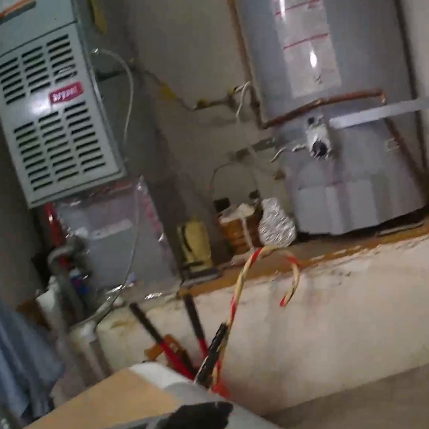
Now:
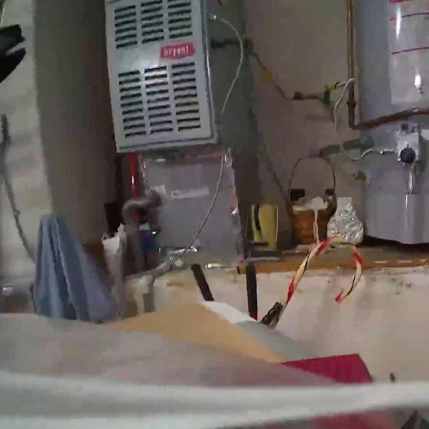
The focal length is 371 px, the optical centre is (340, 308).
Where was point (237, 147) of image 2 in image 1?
[148, 173]
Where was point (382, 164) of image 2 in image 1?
[299, 159]
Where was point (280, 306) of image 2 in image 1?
[226, 326]
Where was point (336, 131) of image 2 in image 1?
[246, 134]
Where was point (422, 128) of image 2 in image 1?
[328, 118]
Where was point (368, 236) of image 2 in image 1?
[300, 232]
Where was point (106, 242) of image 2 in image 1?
[41, 298]
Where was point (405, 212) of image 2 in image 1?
[329, 204]
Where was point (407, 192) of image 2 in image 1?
[327, 184]
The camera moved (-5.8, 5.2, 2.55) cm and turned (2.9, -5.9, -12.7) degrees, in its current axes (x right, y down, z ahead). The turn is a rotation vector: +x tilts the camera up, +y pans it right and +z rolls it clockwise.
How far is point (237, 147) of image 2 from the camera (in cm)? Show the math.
In image 1: (148, 173)
Lens distortion: too large to triangulate
Depth ~ 146.0 cm
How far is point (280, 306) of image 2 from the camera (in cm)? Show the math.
In image 1: (226, 326)
Lens distortion: small
Corrected for the turn = (226, 326) rotated by (-2.9, 5.9, 12.7) degrees = (263, 323)
Disparity in x = 263 - 280 = -17 px
Pixels from centre = 263 - 340 = -77 px
Depth = (focal length * move right - pixels from centre * move ahead) / disparity = (371 * (-5.8) - (-77) * 2.55) / (-17) = (-2151.8 - (-196.35)) / (-17) = -1955.45 / (-17) = 115.0 cm
